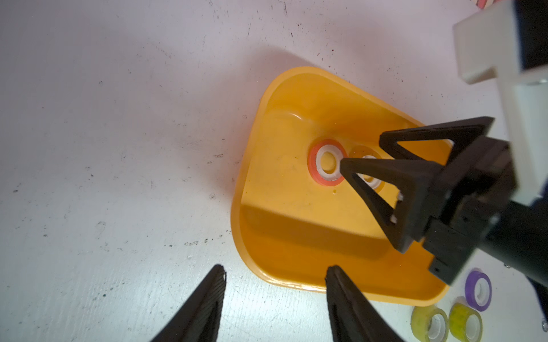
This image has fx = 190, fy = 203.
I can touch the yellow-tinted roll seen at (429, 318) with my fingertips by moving 8.0 inches right, 7.5 inches down and 3.1 inches forward.
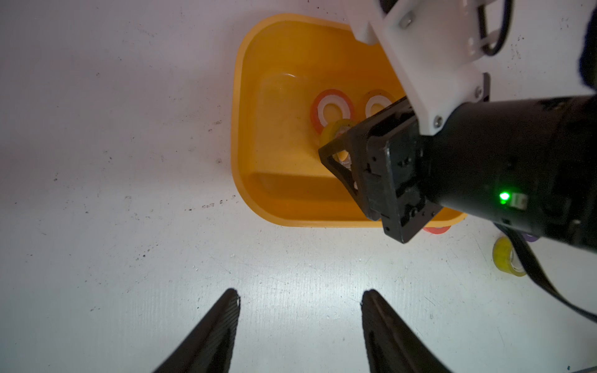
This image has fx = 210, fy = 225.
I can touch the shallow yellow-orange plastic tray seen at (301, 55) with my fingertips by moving 0.1 inches right, 4.0 inches up and 7.2 inches forward.
